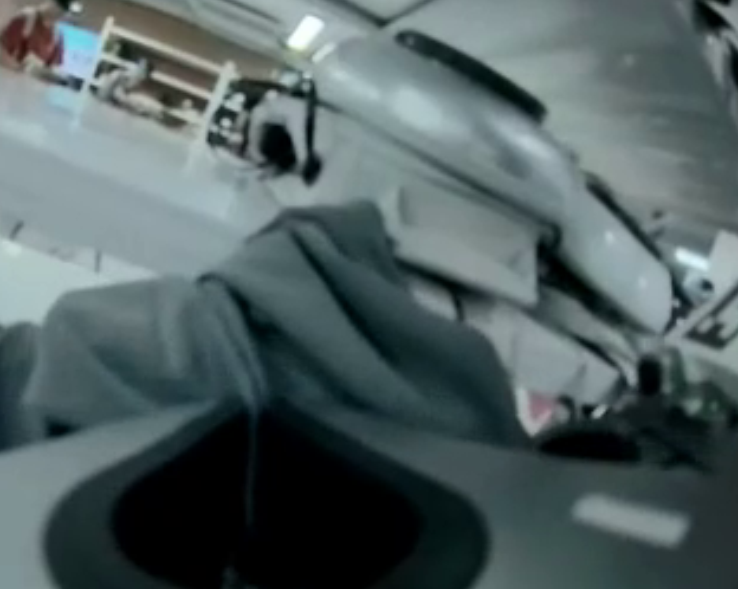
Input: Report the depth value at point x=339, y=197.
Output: The range from the camera to point x=339, y=197 is 26.1 cm.
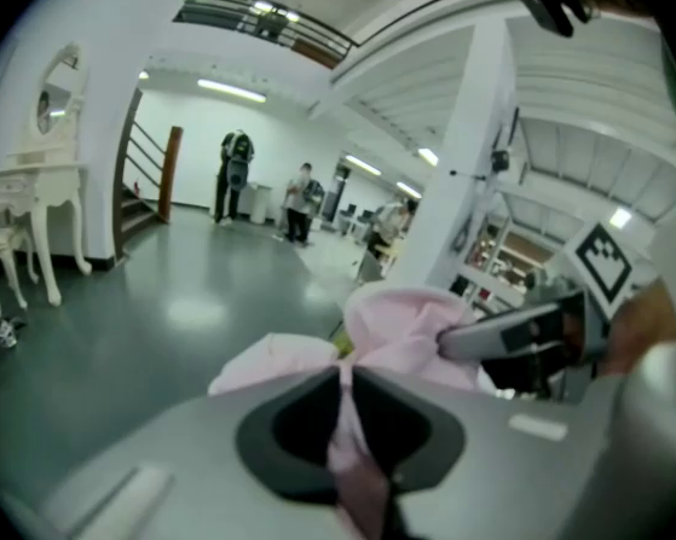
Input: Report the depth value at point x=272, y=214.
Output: The range from the camera to point x=272, y=214 is 373.7 cm.
